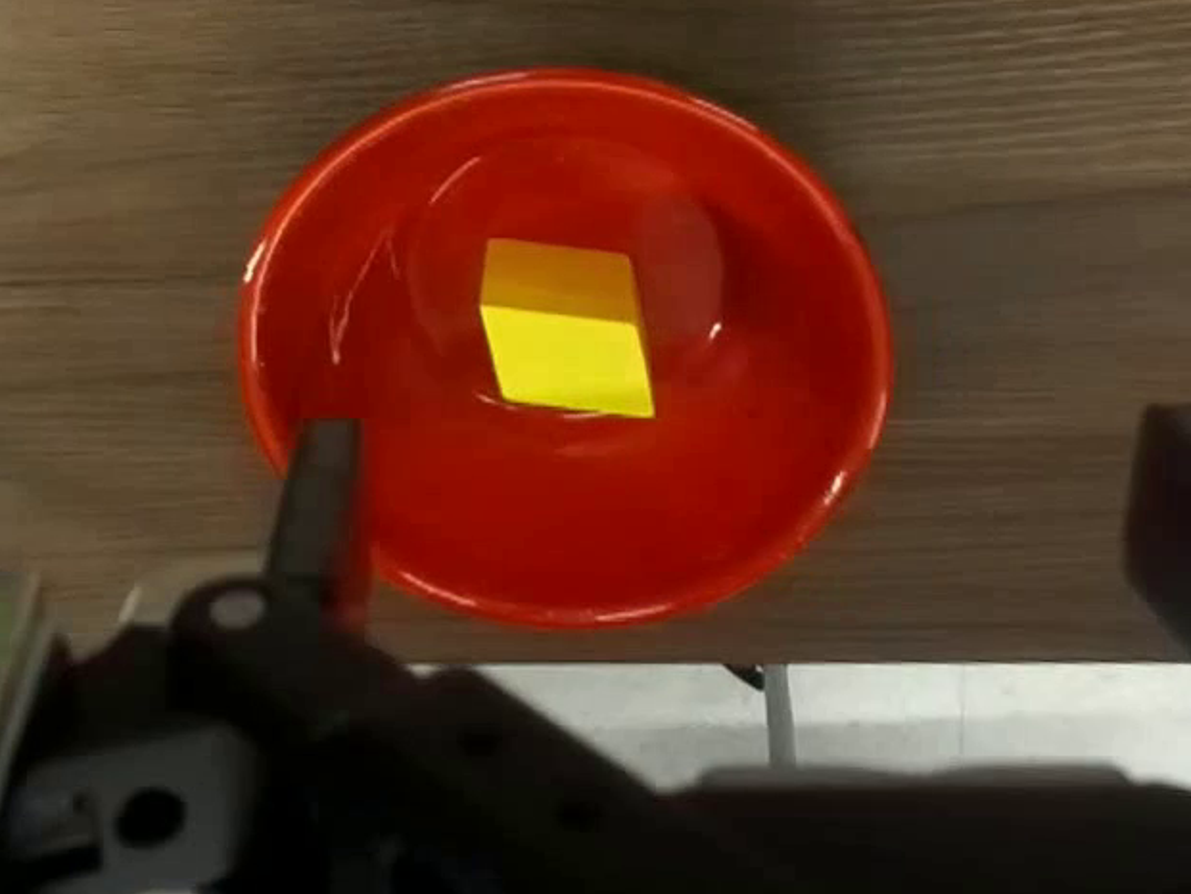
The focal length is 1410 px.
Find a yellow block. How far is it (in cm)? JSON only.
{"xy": [557, 294], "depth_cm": 35.6}
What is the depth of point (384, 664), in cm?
10.5
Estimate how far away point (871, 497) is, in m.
0.417
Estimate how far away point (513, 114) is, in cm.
33.9
